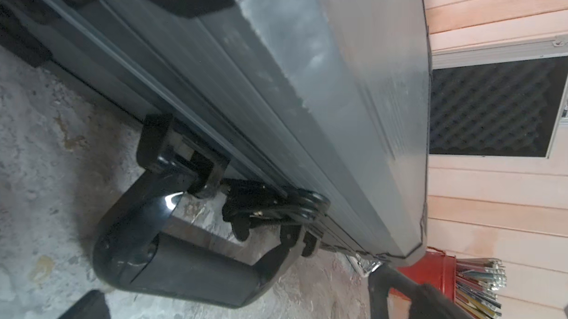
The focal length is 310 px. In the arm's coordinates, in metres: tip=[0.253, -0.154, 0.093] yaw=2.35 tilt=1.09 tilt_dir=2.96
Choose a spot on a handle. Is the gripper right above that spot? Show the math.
Handle: pixel (179, 272)
Going straight down, the gripper lands at: (145, 264)
Error right in the picture ≈ 0.020 m
Error up in the picture ≈ -0.010 m
Picture right, in the arm's axes = (cos(yaw), sin(yaw)) = (cos(2.35), sin(2.35)) = (-0.703, 0.711)
Picture up, in the arm's axes = (-sin(yaw), cos(yaw)) = (-0.711, -0.703)
Move = error right · picture right + error up · picture up = 0.020 · (-0.703, 0.711) + (-0.010) · (-0.711, -0.703) = (-0.007, 0.021) m
Goal = tip + move = (0.253, -0.154) + (-0.007, 0.021) = (0.246, -0.133) m
Distance to move = √((-0.007)² + 0.021²) = 0.022 m
Lined up (within 0.02 m)? 0.022 ≥ 0.02, so no
